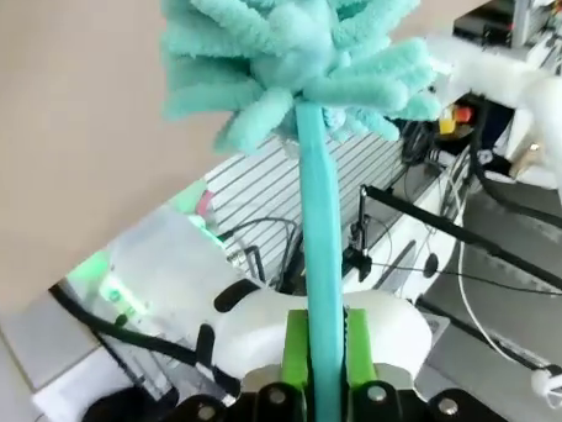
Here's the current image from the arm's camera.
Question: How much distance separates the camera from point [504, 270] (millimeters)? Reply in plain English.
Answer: I'd estimate 3136 mm.

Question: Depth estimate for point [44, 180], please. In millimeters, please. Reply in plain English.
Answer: It's about 319 mm away.

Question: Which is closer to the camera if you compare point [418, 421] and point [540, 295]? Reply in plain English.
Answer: Going with point [418, 421].

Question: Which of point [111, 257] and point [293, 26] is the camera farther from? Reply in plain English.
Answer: My answer is point [111, 257].

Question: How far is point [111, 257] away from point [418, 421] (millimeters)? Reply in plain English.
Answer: Around 534 mm, point to point.

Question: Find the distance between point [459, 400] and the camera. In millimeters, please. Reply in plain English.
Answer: 94 mm or so.

